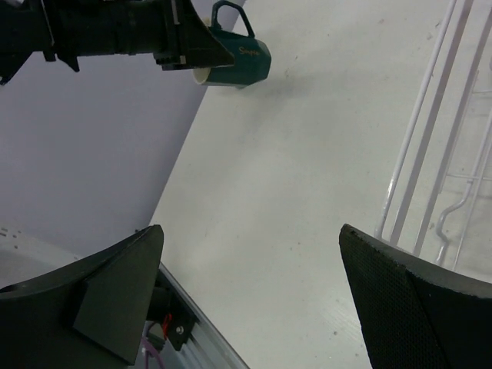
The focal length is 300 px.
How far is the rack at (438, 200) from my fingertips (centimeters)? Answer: 25.6 cm
